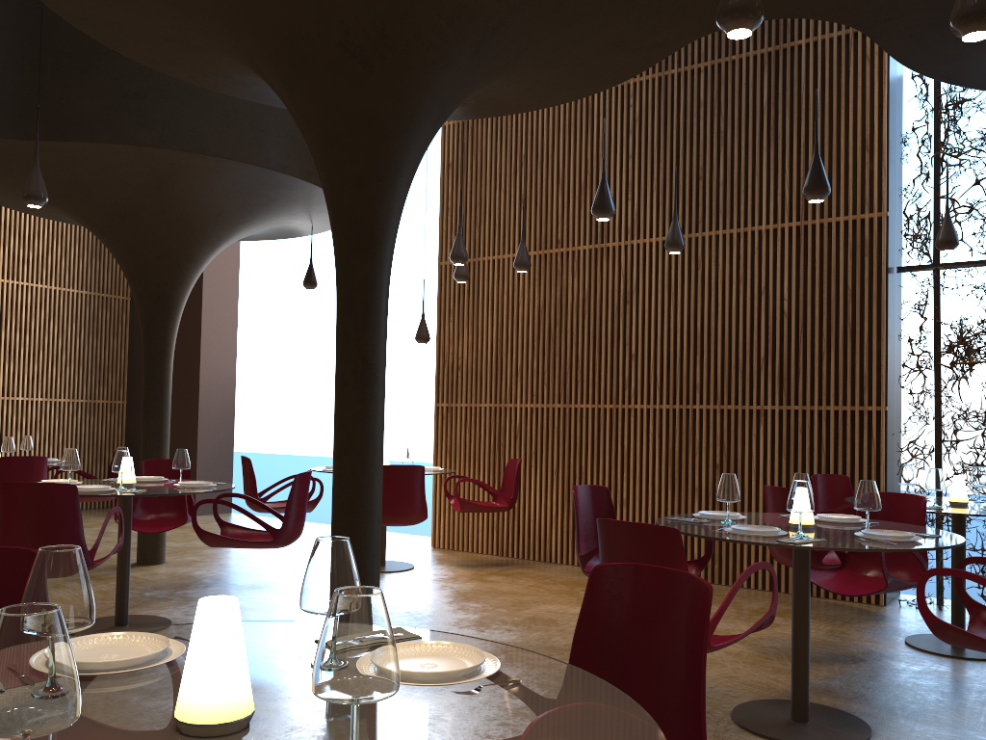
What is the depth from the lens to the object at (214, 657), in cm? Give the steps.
Edge pixels: (214, 595), (214, 736)
Actual span parallel to the image plane ≈ 26.4 cm
Span in pixels = 736 - 595 = 141 px
Focal length ≈ 850 px
Depth = focal length * actual span / span in pixels = 850 * 26.4 / 141 = 159.1 cm
